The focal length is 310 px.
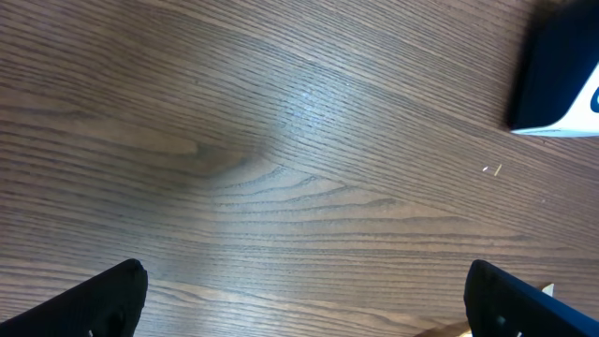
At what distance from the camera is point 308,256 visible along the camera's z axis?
0.942ft

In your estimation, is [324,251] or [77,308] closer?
[77,308]

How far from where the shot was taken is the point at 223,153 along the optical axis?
0.246m

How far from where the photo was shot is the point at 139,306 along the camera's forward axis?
0.300ft

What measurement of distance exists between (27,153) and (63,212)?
0.158 feet

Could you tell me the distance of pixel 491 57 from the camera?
0.936ft

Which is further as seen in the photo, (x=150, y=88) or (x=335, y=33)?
(x=335, y=33)

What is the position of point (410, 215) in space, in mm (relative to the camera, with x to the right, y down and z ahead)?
(110, 47, 305)

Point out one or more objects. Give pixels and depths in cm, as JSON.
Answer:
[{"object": "table", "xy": [309, 98], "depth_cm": 25.3}]

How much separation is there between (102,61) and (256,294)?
22.8 cm

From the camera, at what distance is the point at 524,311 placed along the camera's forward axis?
70 mm

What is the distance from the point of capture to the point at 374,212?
11.56 inches

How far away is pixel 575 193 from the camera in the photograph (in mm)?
354

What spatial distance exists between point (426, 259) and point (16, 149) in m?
0.369

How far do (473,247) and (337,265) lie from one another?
0.526 feet

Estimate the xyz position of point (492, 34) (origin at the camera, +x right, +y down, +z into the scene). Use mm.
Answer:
(179, -126, 280)

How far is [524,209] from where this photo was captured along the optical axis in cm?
34.1

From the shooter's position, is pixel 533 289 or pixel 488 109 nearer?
pixel 533 289
